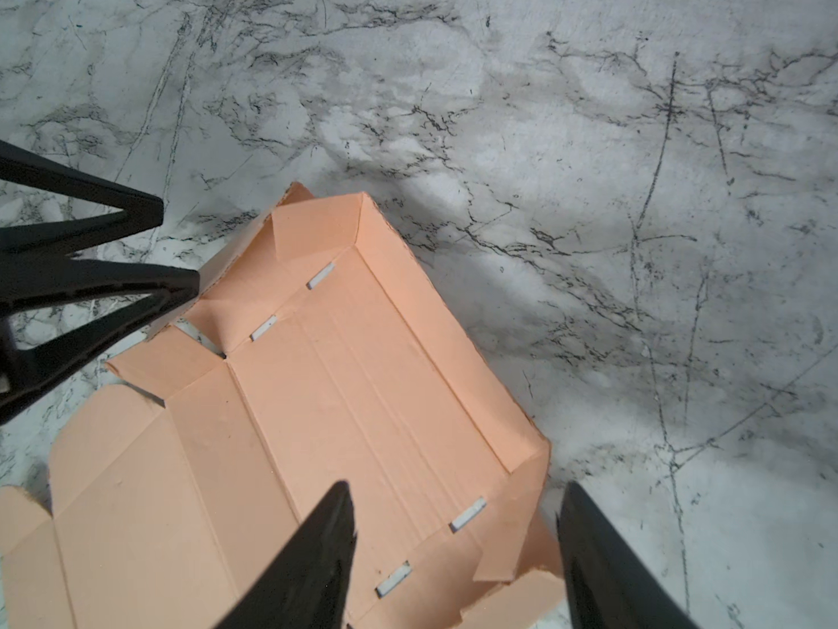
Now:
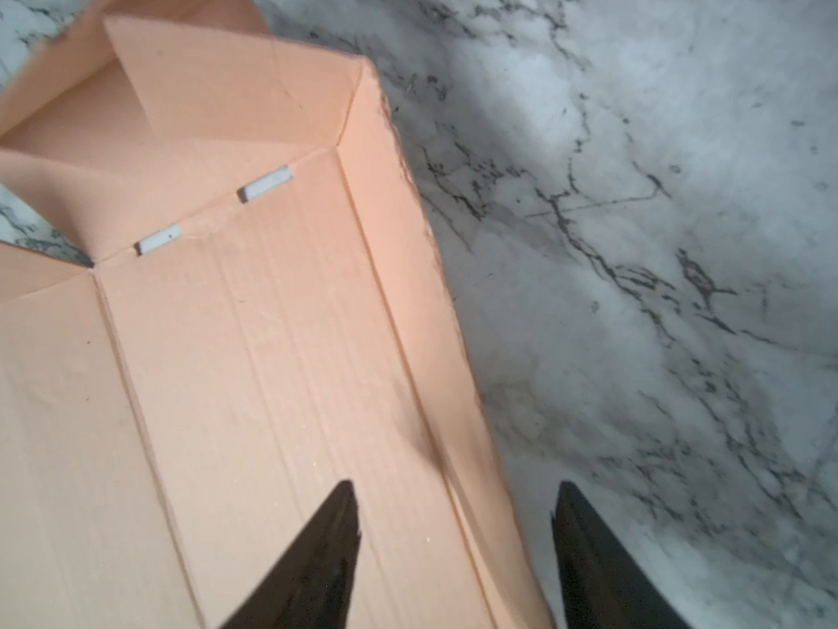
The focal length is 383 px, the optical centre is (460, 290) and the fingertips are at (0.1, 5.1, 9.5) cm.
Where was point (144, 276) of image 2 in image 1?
[257, 350]
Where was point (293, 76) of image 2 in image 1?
[335, 211]
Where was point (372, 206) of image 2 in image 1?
[379, 258]
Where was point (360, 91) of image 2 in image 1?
[363, 207]
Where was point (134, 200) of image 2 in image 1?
[250, 310]
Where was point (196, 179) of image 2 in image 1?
[284, 286]
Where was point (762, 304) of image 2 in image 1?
[577, 237]
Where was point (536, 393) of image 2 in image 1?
[487, 324]
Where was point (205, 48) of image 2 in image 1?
[300, 205]
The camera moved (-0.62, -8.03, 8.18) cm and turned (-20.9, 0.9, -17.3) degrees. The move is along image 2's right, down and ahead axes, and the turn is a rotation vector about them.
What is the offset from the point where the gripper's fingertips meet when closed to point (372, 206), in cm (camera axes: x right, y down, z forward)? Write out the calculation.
Match in image 1: (379, 258)
Lens distortion: small
With the camera's turn undone = (379, 258) rotated by (20.9, -0.9, 17.3) degrees = (400, 80)
Disparity in y = 80 - 206 = -126 px
Pixels from centre = 80 - 290 = -210 px
Depth = (focal length * move down - pixels from centre * move ahead) / disparity = (383 * (-8.03) - (-210) * 8.18) / (-126) = (-3075.49 - (-1717.8)) / (-126) = -1357.69 / (-126) = 10.8 cm
Right of the camera ~ -2.5 cm
Down from the camera ~ -2.2 cm
Offset = (right, down, depth) - fingertips = (-2.5, -2.2, 10.8) - (0.1, 5.1, 9.5) = (-2.6, -7.3, 1.3) cm
Between the fingers? no
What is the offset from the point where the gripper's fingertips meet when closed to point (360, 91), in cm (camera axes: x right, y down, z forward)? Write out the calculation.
Match in image 1: (363, 207)
Lens distortion: small
With the camera's turn undone = (363, 207) rotated by (20.9, -0.9, 17.3) degrees = (397, 8)
Disparity in y = 8 - 91 = -83 px
Pixels from centre = 8 - 290 = -282 px
Depth = (focal length * move down - pixels from centre * move ahead) / disparity = (383 * (-8.03) - (-282) * 8.18) / (-83) = (-3075.49 - (-2306.76)) / (-83) = -768.73 / (-83) = 9.3 cm
Right of the camera ~ -2.4 cm
Down from the camera ~ -4.5 cm
Offset = (right, down, depth) - fingertips = (-2.4, -4.5, 9.3) - (0.1, 5.1, 9.5) = (-2.5, -9.6, -0.2) cm
Between the fingers? no
